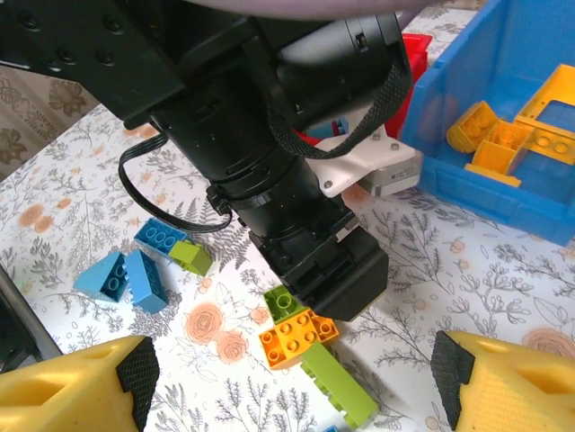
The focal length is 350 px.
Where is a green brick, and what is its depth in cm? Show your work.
Position in the image: (346, 395)
Edge pixels: (326, 395), (349, 374)
Apparent size = √((349 − 326)² + (395 − 374)²) = 31 px
Physical size ≈ 2.4 cm
Distance from the camera = focal length × physical size ÷ apparent size = 350 × 2.4 ÷ 31 = 27.1 cm
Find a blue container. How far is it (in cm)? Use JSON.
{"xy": [514, 44], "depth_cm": 39.6}
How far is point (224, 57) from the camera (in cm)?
14.1
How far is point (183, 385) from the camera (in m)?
0.312
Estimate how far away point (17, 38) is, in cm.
12.0
